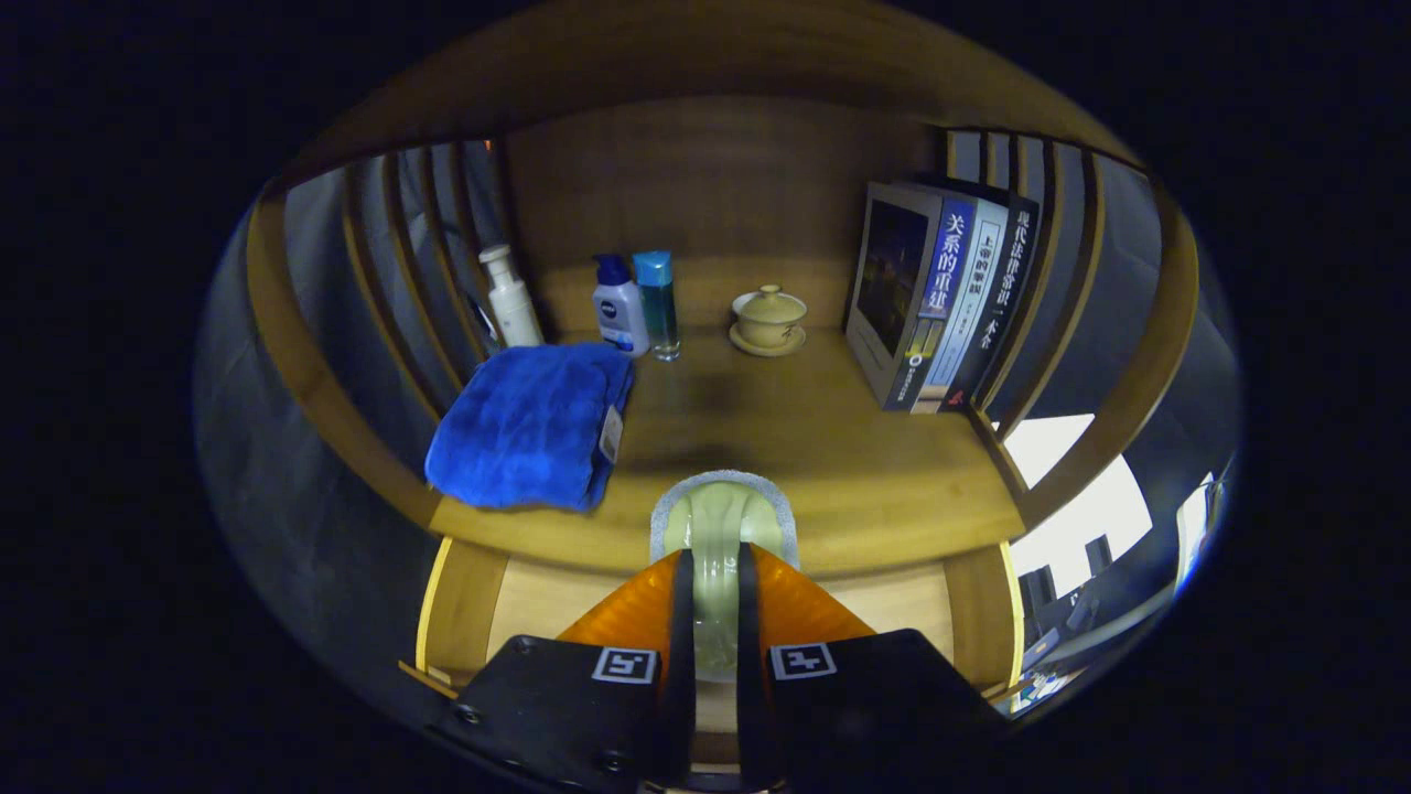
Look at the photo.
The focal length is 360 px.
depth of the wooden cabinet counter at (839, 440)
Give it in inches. Approximately 12.6 inches
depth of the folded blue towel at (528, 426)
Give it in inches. Approximately 10.5 inches
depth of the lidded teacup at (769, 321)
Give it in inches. Approximately 14.6 inches
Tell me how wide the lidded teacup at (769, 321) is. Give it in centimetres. Approximately 7.5 centimetres
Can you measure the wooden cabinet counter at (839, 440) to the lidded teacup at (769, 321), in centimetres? Approximately 16.0 centimetres
